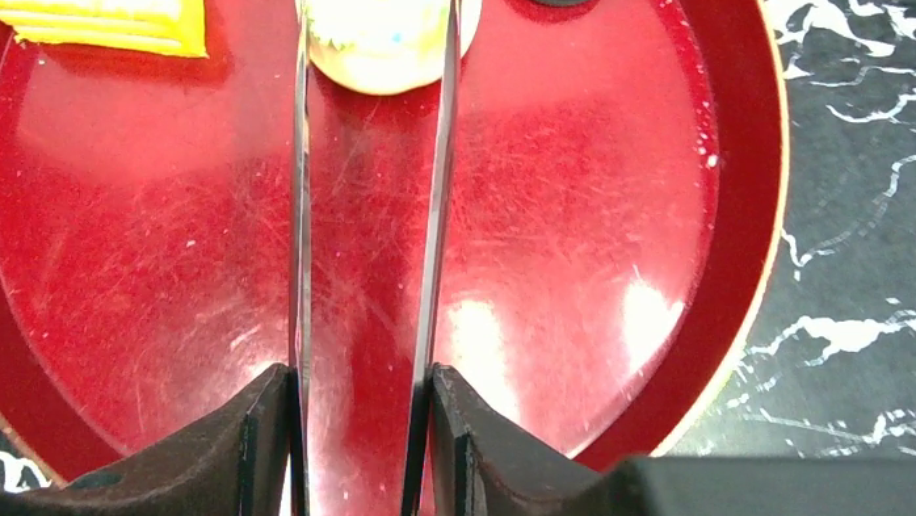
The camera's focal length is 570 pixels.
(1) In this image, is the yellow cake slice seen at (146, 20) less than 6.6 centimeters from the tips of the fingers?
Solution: No
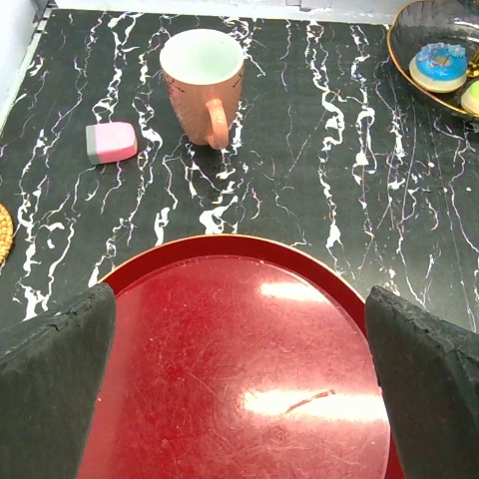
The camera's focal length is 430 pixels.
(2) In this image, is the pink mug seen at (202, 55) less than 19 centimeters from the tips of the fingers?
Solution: No
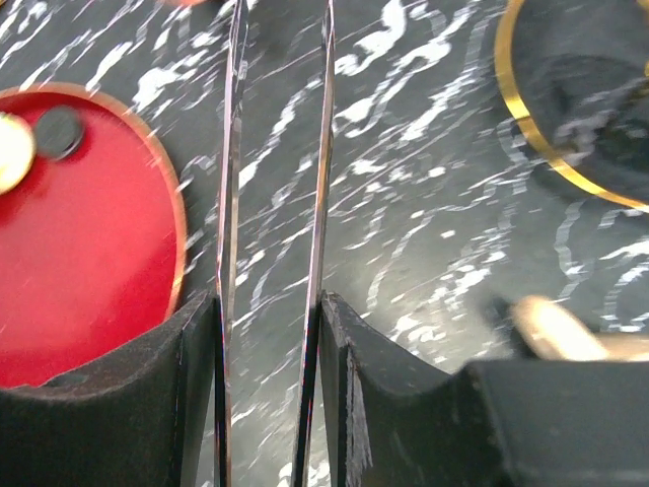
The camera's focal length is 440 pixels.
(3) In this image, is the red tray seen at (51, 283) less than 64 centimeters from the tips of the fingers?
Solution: Yes
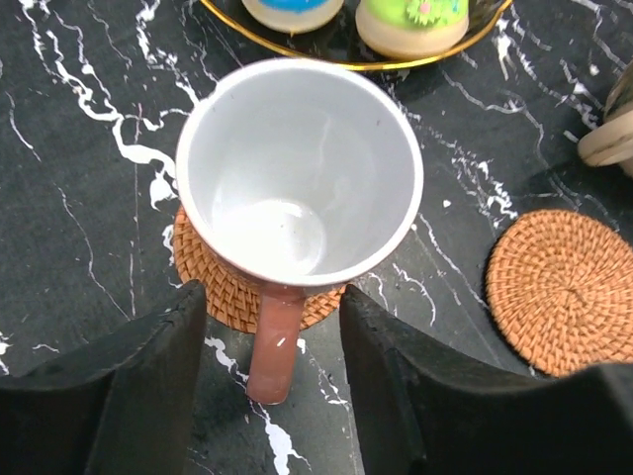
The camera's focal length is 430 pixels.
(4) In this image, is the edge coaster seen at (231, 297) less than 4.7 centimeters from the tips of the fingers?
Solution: No
